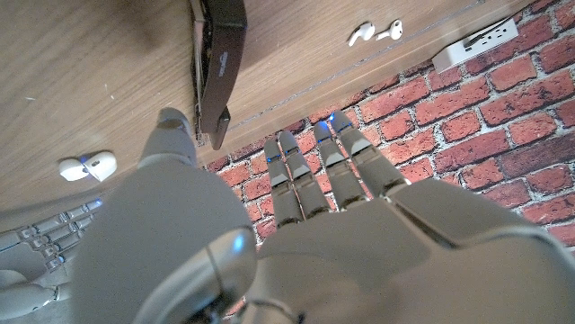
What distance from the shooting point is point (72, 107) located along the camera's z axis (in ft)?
0.536

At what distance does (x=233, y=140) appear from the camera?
20.34 inches

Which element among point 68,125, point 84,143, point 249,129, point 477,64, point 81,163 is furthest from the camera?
point 477,64

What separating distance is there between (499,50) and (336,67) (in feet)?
1.721

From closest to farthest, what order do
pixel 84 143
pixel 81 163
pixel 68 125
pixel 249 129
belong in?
1. pixel 68 125
2. pixel 84 143
3. pixel 81 163
4. pixel 249 129

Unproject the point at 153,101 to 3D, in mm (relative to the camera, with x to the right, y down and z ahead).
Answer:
(-131, -61, 202)

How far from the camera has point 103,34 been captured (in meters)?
0.116

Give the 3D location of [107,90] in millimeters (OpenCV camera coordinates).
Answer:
(-141, -56, 160)

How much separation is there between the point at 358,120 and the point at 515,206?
0.452 m

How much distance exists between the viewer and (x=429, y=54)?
1.626ft

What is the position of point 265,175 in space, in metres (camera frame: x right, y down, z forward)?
(-0.060, 0.025, 0.676)

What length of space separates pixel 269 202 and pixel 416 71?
0.561 meters

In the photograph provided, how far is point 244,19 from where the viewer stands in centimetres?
10.3

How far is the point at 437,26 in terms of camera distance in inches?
12.98

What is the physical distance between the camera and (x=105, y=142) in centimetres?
24.3

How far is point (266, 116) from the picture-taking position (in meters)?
0.422

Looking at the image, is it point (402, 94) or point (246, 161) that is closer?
point (402, 94)

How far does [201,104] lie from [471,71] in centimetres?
69.7

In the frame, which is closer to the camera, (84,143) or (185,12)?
(185,12)

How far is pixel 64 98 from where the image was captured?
15.0 centimetres

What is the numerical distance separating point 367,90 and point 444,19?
28.1cm

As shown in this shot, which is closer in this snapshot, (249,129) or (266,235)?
(249,129)

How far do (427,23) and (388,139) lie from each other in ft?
1.067
